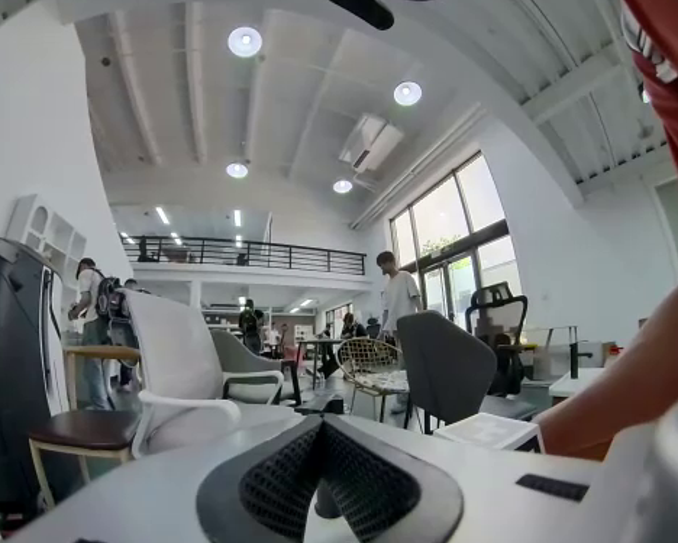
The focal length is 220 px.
[request] Which has more distance from the camera: point (x=181, y=145) or point (x=200, y=416)?
A: point (x=200, y=416)
B: point (x=181, y=145)
[reply] B
[request] So how far away from us is point (x=186, y=262) in this picture?
A: 7.5 meters
B: 3.3 meters
C: 5.0 meters
D: 2.2 meters
[reply] C
[request] Guess how far point (x=357, y=128) is from the lens.
A: 13.8 meters
B: 4.3 meters
C: 6.4 meters
D: 9.4 meters
[reply] B
[request] need distance point (x=151, y=220) to point (x=200, y=416)
A: 6.8 meters
B: 4.4 meters
C: 10.4 meters
D: 2.9 meters
[reply] A
[request] depth from camera for point (x=151, y=220)
A: 5.0 meters
B: 7.3 meters
C: 3.4 meters
[reply] A
[request] If I'm looking through this camera, how far away is point (x=436, y=183)?
A: 2.1 meters
B: 4.8 meters
C: 3.2 meters
[reply] B
